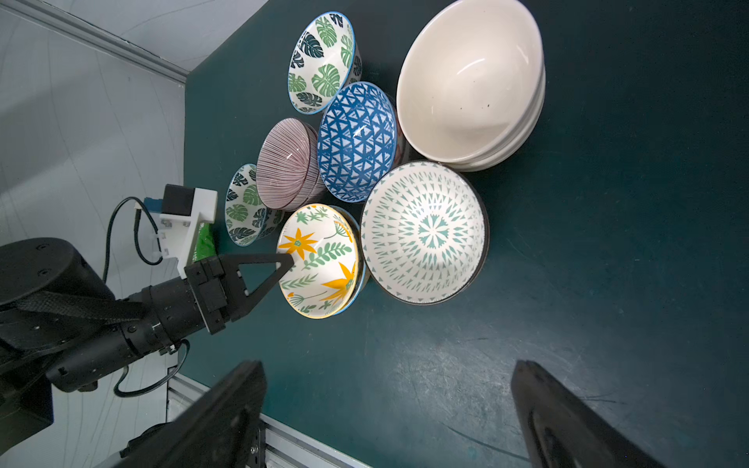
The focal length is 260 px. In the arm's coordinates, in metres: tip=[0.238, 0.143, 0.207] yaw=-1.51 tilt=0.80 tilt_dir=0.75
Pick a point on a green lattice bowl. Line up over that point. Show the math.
Green lattice bowl: at (425, 223)
Spot straight below the gripper: (491, 308)
Error right in the picture ≈ -0.056 m
Error up in the picture ≈ 0.081 m
Picture right, in the arm's axes = (cos(yaw), sin(yaw)) = (cos(-1.51), sin(-1.51)) = (0.061, -0.998)
Picture up, in the arm's axes = (-sin(yaw), cos(yaw)) = (0.998, 0.061)
Move = error right × picture right + error up × picture up = -0.056 × (0.061, -0.998) + 0.081 × (0.998, 0.061) = (0.077, 0.061) m
New position = tip + move = (0.238, 0.143) + (0.077, 0.061) = (0.315, 0.204) m
Distance to move = √(0.077² + 0.061²) = 0.098 m
Lined up before moving (within 0.02 m)? 0.098 ≥ 0.02, so no
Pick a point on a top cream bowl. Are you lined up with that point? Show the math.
Top cream bowl: at (474, 59)
Spot straight below the gripper: (491, 308)
Error right in the picture ≈ 0.005 m (measured in the arm's xy plane; from this camera angle, the point appears left of the landing spot)
Error up in the picture ≈ 0.212 m
Picture right, in the arm's axes = (cos(yaw), sin(yaw)) = (cos(-1.51), sin(-1.51)) = (0.061, -0.998)
Picture up, in the arm's axes = (-sin(yaw), cos(yaw)) = (0.998, 0.061)
Move = error right × picture right + error up × picture up = 0.005 × (0.061, -0.998) + 0.212 × (0.998, 0.061) = (0.212, 0.008) m
New position = tip + move = (0.238, 0.143) + (0.212, 0.008) = (0.450, 0.151) m
Distance to move = √(0.212² + 0.008²) = 0.212 m
Lined up (within 0.02 m)? 0.212 ≥ 0.02, so no
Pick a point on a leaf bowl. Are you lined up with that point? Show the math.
Leaf bowl: at (318, 239)
Spot straight below the gripper: (491, 308)
Error right in the picture ≈ -0.196 m
Error up in the picture ≈ 0.069 m
Picture right, in the arm's axes = (cos(yaw), sin(yaw)) = (cos(-1.51), sin(-1.51)) = (0.061, -0.998)
Picture up, in the arm's axes = (-sin(yaw), cos(yaw)) = (0.998, 0.061)
Move = error right × picture right + error up × picture up = -0.196 × (0.061, -0.998) + 0.069 × (0.998, 0.061) = (0.057, 0.200) m
New position = tip + move = (0.238, 0.143) + (0.057, 0.200) = (0.295, 0.343) m
Distance to move = √(0.057² + 0.200²) = 0.208 m
Lined up (within 0.02 m)? 0.208 ≥ 0.02, so no
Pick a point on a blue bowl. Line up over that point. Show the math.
Blue bowl: at (357, 139)
Spot straight below the gripper: (491, 308)
Error right in the picture ≈ -0.144 m
Error up in the picture ≈ 0.187 m
Picture right, in the arm's axes = (cos(yaw), sin(yaw)) = (cos(-1.51), sin(-1.51)) = (0.061, -0.998)
Picture up, in the arm's axes = (-sin(yaw), cos(yaw)) = (0.998, 0.061)
Move = error right × picture right + error up × picture up = -0.144 × (0.061, -0.998) + 0.187 × (0.998, 0.061) = (0.178, 0.155) m
New position = tip + move = (0.238, 0.143) + (0.178, 0.155) = (0.416, 0.298) m
Distance to move = √(0.178² + 0.155²) = 0.236 m
Lined up before moving (within 0.02 m)? 0.236 ≥ 0.02, so no
